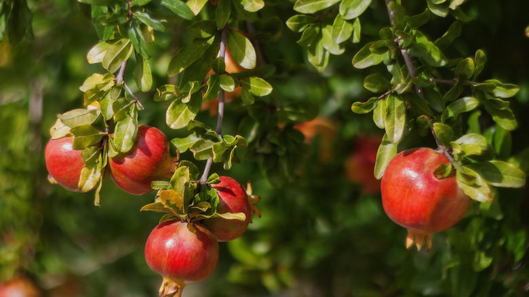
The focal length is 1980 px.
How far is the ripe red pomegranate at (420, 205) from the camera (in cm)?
187.6
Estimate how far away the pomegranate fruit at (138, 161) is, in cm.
191.1
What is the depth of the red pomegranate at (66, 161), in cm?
192.6
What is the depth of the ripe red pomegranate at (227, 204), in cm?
189.8
